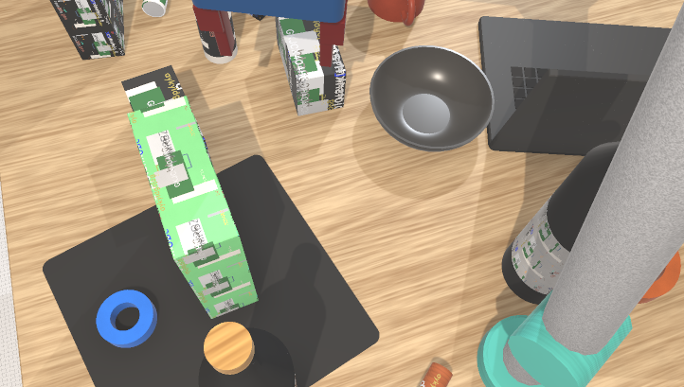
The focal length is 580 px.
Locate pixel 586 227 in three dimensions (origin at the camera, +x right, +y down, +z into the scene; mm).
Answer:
(162, 23, 385)

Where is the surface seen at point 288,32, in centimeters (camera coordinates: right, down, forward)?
(-7.0, -21.0, 76.4)

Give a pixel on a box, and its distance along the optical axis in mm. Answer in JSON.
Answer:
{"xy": [305, 69], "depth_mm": 739}

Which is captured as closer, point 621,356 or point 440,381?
point 440,381

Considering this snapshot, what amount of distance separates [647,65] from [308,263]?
58.0 cm

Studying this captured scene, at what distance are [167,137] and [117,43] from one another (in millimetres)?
344

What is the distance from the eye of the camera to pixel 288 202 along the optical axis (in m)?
0.74

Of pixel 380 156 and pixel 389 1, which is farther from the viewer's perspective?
pixel 389 1

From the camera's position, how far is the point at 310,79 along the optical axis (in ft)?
2.42

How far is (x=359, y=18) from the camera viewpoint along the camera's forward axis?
2.903ft

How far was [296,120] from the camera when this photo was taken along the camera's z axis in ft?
2.62

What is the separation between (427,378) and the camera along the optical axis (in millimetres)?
635

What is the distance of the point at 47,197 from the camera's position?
2.402ft

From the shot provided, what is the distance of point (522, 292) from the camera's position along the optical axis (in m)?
0.69

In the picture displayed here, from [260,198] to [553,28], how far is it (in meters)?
0.51

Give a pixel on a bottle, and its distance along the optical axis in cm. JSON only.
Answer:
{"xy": [247, 376], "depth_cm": 39.9}

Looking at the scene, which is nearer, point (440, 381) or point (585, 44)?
point (440, 381)

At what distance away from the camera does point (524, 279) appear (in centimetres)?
66.5

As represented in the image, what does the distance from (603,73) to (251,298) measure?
44.6 cm
